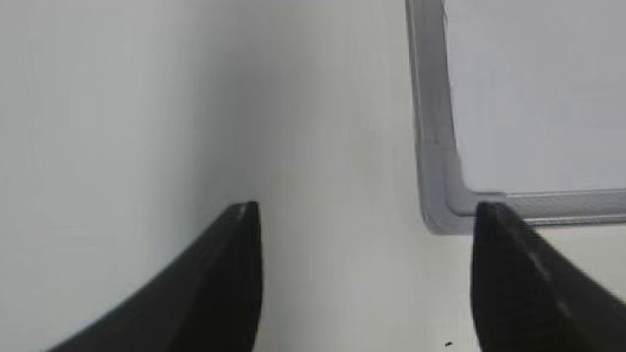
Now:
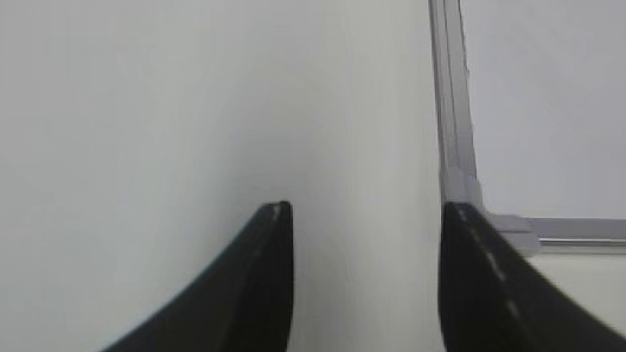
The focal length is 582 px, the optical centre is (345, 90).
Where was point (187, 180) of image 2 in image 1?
[129, 171]
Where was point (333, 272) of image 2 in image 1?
[302, 267]
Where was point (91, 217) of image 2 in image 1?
[27, 221]
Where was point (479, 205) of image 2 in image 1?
[459, 184]
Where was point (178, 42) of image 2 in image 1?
out of view
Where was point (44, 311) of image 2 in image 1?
out of view
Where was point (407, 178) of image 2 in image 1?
[378, 155]
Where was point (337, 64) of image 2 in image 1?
[290, 14]
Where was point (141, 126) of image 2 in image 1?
[66, 107]
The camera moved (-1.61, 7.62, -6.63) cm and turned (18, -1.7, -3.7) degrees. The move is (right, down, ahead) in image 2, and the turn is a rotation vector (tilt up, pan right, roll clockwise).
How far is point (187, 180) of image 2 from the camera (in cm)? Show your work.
In image 1: (129, 171)
Lens distortion: small
Without the rotation = (129, 171) rotated by (-18, 1.7, 3.7) degrees = (117, 355)
Shift in y = 355 - 180 = 175 px
Pixels from centre = 355 - 90 = 265 px
Depth = (focal length * move down - pixels from centre * move ahead) / shift = (582 * 7.62 - 265 * (-6.63)) / 175 = (4434.84 - (-1756.95)) / 175 = 6191.79 / 175 = 35.4 cm
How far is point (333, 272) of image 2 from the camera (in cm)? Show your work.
In image 1: (302, 267)
Lens distortion: small
Without the rotation = (302, 267) rotated by (-18, 1.7, 3.7) degrees = (294, 492)
Shift in y = 492 - 272 = 220 px
Pixels from centre = 492 - 90 = 402 px
Depth = (focal length * move down - pixels from centre * move ahead) / shift = (582 * 7.62 - 402 * (-6.63)) / 220 = (4434.84 - (-2665.26)) / 220 = 7100.1 / 220 = 32.3 cm
